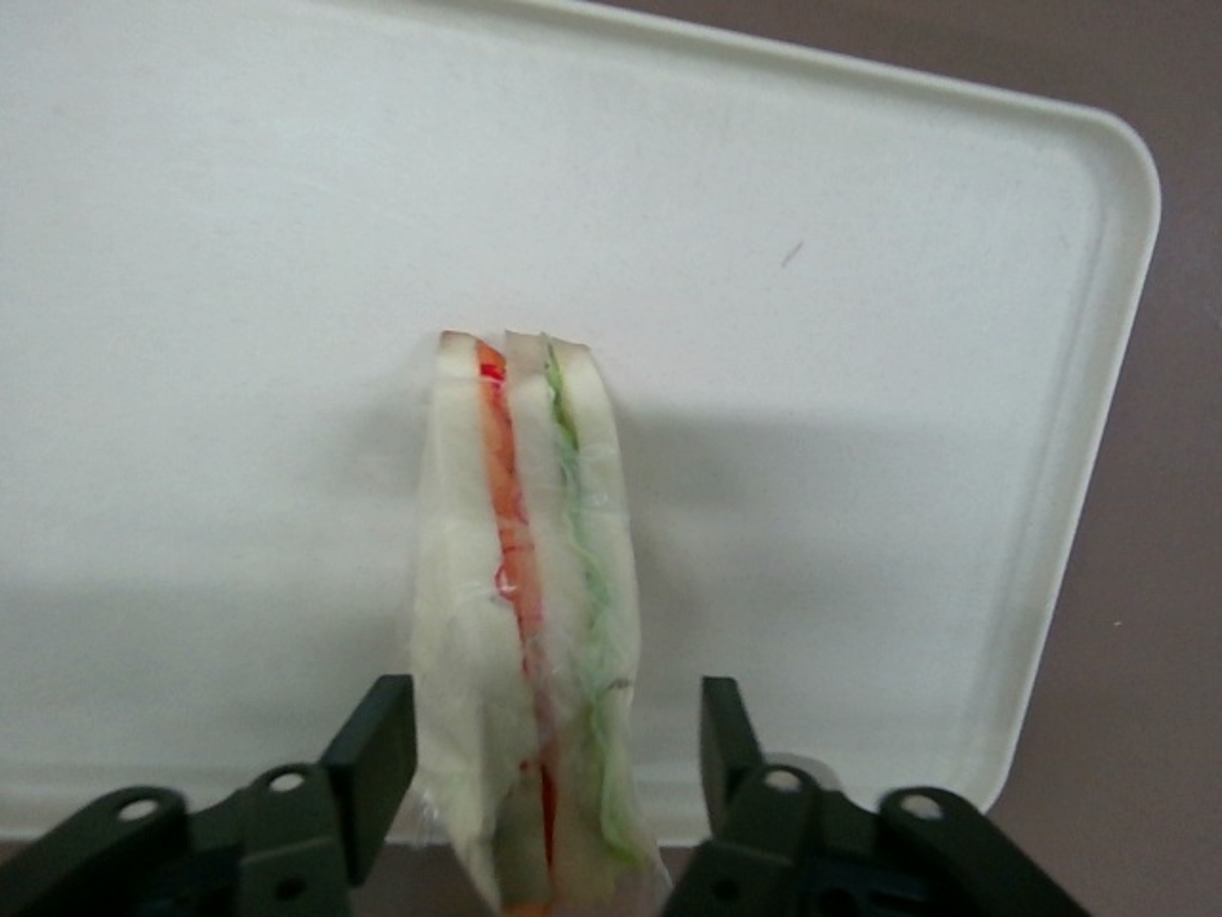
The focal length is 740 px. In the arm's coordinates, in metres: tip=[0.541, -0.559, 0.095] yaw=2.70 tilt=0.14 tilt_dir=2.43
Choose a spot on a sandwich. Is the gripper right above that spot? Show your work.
Sandwich: at (529, 591)
Where the gripper would land: (558, 687)
Offset right in the image ~ -0.005 m
Offset up in the image ~ 0.018 m
Image right, in the arm's axes = (cos(yaw), sin(yaw)) = (cos(2.70), sin(2.70)) = (-0.904, 0.427)
Image up, in the arm's axes = (-sin(yaw), cos(yaw)) = (-0.427, -0.904)
Move = offset right * image right + offset up * image up = -0.005 * (-0.904, 0.427) + 0.018 * (-0.427, -0.904) = (-0.003, -0.018) m
New position = tip + move = (0.541, -0.559) + (-0.003, -0.018) = (0.538, -0.577) m
Distance to move = sqrt((-0.003)**2 + (-0.018)**2) = 0.018 m
Lined up (within 0.02 m)? 0.018 < 0.02, so yes
